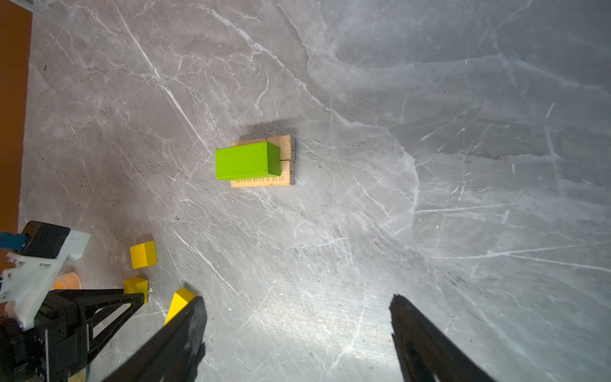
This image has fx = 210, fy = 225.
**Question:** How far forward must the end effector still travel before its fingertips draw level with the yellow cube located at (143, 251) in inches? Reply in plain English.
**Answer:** About 6.5 inches along the axis.

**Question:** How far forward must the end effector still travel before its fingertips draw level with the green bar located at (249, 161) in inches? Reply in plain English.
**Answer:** About 5.2 inches along the axis.

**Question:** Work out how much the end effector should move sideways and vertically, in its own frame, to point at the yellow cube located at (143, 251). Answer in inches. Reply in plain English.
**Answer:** Shift 8.3 inches left and 4.7 inches down.

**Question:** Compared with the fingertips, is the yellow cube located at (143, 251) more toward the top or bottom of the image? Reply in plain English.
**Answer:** The yellow cube located at (143, 251) is closer to the top edge than the fingertips.

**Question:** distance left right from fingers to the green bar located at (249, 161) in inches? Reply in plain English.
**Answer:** Should be 1.8 inches left.

